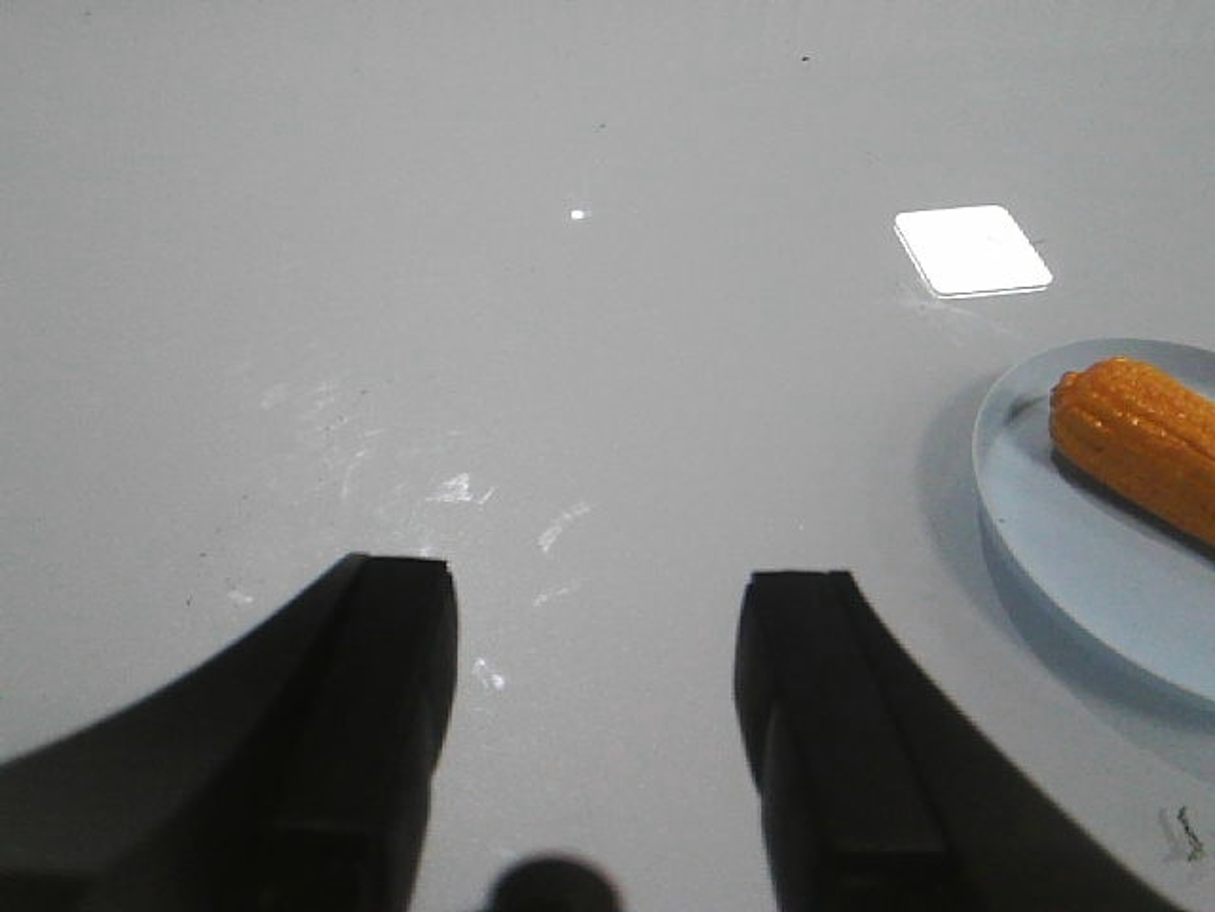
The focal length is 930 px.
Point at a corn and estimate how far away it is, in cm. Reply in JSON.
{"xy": [1136, 428], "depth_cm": 37.7}
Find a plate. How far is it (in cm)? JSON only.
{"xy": [1094, 555], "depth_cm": 37.6}
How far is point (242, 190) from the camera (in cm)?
52.7
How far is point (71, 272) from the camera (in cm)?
47.5
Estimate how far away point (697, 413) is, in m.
0.423
